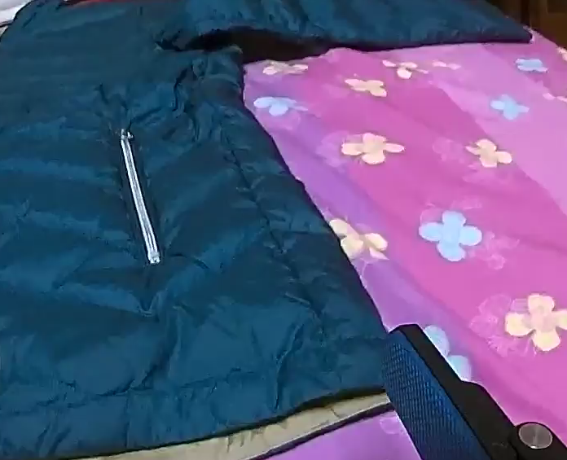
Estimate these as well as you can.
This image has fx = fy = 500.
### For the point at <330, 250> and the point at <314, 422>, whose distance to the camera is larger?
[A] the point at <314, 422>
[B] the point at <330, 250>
[B] the point at <330, 250>

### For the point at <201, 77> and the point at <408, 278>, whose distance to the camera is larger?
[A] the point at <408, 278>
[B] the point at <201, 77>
[B] the point at <201, 77>

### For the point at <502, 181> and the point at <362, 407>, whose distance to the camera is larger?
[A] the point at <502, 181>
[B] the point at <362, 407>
[A] the point at <502, 181>

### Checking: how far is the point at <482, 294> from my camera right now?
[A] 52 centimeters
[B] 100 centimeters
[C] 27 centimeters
[C] 27 centimeters

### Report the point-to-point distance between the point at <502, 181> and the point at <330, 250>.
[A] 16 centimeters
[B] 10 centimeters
[A] 16 centimeters

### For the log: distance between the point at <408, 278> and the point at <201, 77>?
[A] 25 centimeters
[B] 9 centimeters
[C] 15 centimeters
[A] 25 centimeters

